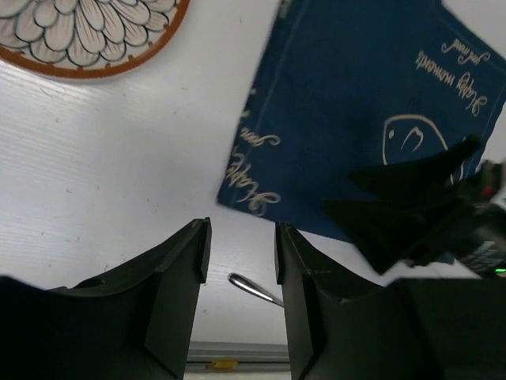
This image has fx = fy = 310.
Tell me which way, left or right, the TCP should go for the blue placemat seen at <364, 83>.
right
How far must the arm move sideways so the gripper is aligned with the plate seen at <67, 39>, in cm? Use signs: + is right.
-15.5
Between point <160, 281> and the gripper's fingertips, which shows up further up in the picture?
the gripper's fingertips
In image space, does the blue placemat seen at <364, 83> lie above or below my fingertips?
above
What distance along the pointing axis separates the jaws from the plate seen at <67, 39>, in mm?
186
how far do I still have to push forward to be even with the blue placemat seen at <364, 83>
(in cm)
29.7
